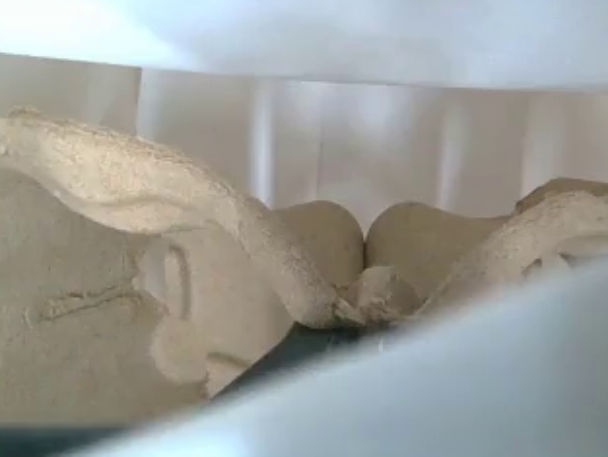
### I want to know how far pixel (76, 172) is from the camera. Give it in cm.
The depth is 13.4 cm.

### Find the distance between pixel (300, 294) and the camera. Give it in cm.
Estimated at 11.5 cm.

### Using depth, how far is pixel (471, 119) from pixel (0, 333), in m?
0.281 m or so.

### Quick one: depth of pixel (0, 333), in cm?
That's 16.5 cm.

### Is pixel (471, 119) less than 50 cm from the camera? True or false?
true

